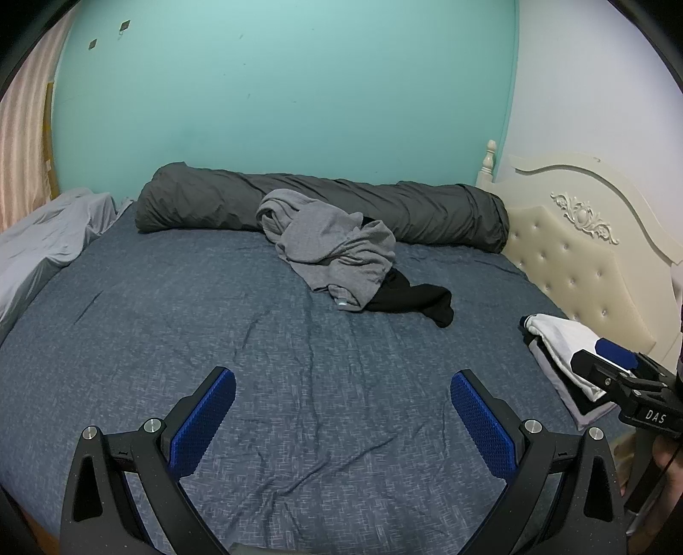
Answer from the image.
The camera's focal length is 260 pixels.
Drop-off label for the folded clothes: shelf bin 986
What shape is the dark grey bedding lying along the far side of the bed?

It is a long, rounded roll, like a bolster.

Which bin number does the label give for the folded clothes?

Shelf bin 986

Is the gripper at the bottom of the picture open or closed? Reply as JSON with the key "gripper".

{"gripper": "open"}

The rolled dark grey duvet at (427, 213) — depth? Answer in inches. Just the number.

42.6

Tell me: the crumpled grey garment at (333, 247) or the bed at (214, 324), which is nearer the camera?

bed

distance from camera to the black garment at (410, 296)? Answer in inches. Just the number.

28.0

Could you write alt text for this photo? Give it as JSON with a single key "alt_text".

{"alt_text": "A gripper with blue pads over a bed with a dark blue sheet, crumpled clothes in the middle and a folded stack near a cream tufted headboard."}

